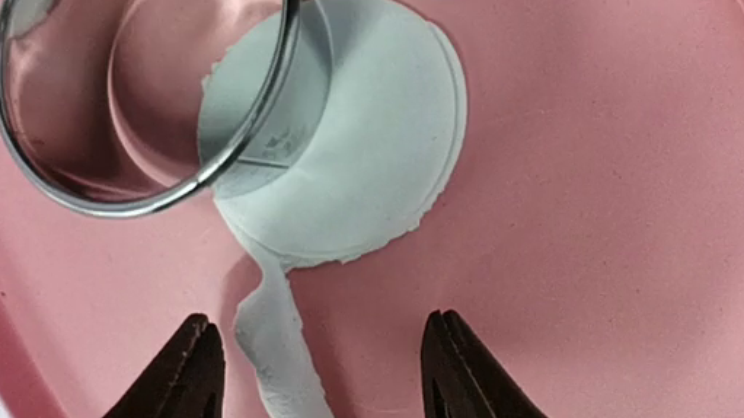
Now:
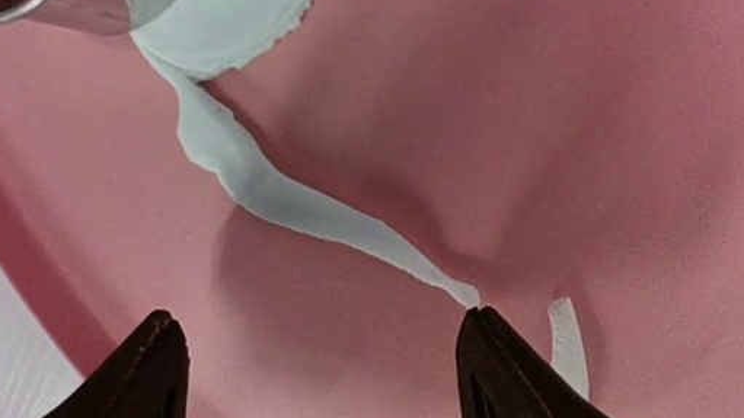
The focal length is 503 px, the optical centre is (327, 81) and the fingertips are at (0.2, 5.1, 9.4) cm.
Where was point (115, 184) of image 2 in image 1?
[141, 339]
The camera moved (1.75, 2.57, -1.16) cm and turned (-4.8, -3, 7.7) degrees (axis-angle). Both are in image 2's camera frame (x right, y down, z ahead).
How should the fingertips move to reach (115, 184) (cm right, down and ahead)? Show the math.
In image 1: (141, 339)
Lens distortion: too large to triangulate
Depth by eye ≈ 12.1 cm
Right of the camera ≈ -5.5 cm
Down from the camera ≈ 2.7 cm
Offset = (right, down, depth) − fingertips = (-5.5, 2.7, 12.1) − (0.2, 5.1, 9.4) = (-5.7, -2.4, 2.7) cm
Would the fingertips close on that exact spot? no
